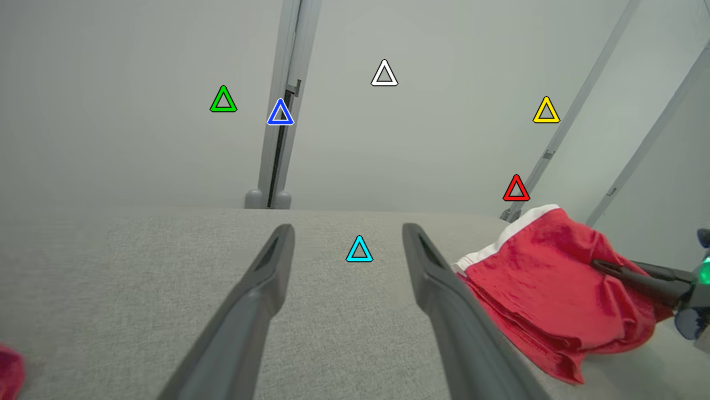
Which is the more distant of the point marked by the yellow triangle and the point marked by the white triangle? The point marked by the yellow triangle
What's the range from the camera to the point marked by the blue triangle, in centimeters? About 58.4 cm
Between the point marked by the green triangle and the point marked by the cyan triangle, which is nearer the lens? The point marked by the cyan triangle
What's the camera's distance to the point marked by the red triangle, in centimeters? About 112.0 cm
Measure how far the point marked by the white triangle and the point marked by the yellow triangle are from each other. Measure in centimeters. About 67.1 cm
